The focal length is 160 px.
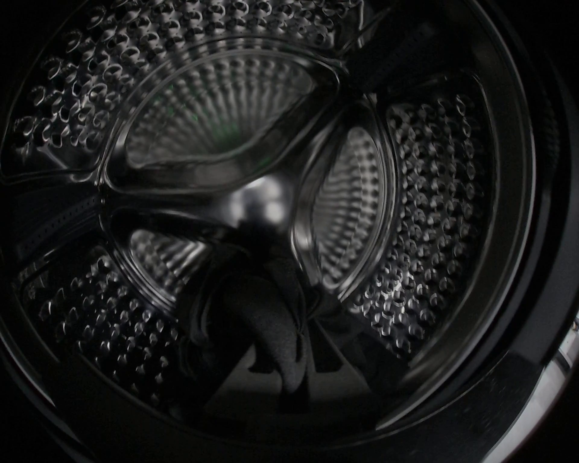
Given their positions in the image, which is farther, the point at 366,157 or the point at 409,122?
the point at 366,157

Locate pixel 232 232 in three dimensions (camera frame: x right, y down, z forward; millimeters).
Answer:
(-64, 1, 175)

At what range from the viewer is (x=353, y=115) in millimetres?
198

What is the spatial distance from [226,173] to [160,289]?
0.713 ft

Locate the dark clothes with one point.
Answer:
(273, 338)

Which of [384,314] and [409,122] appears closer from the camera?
[409,122]

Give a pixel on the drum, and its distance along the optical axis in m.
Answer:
(422, 199), 0.194 m

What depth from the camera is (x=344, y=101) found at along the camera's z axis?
18.2 cm

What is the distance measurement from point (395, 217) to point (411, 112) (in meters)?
0.180

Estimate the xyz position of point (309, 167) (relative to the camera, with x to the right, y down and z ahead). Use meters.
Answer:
(0.026, -0.080, 0.188)

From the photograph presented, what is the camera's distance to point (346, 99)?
7.15 inches

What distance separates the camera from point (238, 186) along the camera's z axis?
0.553ft

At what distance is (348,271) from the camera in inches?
11.78

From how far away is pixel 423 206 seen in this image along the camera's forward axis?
196mm

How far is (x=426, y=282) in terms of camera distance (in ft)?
0.583

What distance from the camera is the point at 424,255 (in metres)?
0.193

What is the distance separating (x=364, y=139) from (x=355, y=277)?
0.263 metres

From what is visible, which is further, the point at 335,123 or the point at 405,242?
the point at 405,242

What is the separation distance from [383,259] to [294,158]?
9.53 inches
